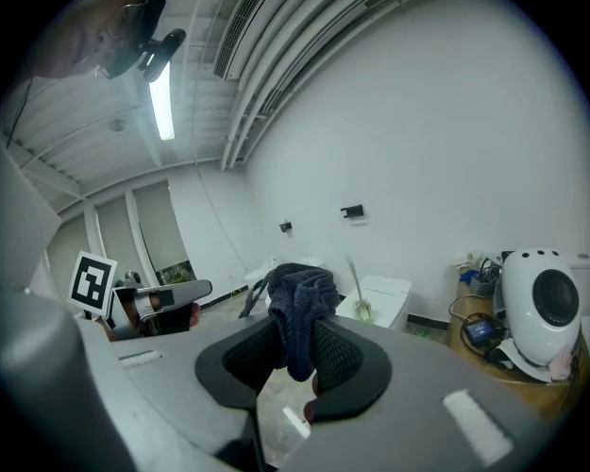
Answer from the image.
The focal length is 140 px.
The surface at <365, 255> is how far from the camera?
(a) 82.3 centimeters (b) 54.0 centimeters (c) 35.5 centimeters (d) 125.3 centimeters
d
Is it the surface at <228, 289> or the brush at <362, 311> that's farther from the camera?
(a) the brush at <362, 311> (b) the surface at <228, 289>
b
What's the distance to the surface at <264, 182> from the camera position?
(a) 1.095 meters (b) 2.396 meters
b
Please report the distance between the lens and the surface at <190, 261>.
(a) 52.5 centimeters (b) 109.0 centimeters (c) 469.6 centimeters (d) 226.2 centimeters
d
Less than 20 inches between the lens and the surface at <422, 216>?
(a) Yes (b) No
b
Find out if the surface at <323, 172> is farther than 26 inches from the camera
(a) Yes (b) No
a
